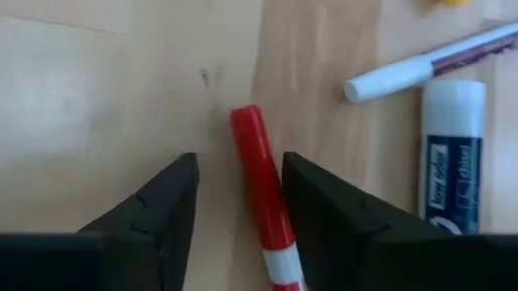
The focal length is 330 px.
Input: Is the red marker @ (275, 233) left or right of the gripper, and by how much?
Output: right by 1.1 cm
